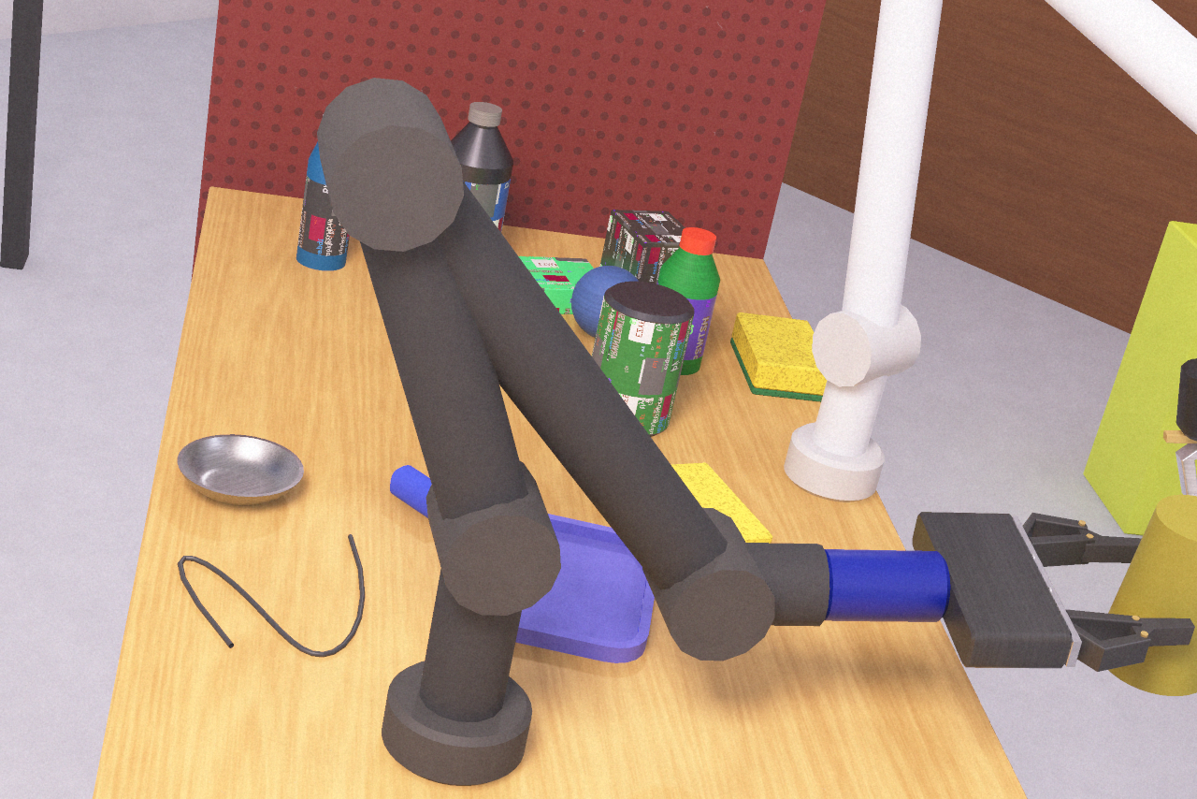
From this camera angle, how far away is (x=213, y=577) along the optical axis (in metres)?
1.232

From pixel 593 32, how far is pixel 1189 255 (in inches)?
75.23

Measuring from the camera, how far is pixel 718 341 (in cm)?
173.2

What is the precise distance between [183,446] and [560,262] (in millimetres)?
500

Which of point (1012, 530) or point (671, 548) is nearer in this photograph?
point (671, 548)

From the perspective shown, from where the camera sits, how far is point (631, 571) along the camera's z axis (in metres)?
1.332

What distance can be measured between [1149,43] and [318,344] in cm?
71.3

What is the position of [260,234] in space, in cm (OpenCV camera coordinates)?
(-31.7, -15.5, 175.7)

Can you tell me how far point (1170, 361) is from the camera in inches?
135.94

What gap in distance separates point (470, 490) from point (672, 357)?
0.509 m

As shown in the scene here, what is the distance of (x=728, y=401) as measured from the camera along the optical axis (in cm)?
162.1

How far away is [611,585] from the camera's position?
1.310m

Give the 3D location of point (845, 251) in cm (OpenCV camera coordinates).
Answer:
(61.5, -36.9, 466.7)

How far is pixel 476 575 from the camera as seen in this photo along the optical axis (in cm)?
102.6

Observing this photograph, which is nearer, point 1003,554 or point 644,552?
point 644,552

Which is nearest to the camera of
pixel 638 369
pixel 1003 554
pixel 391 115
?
pixel 391 115

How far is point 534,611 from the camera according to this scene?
4.140ft
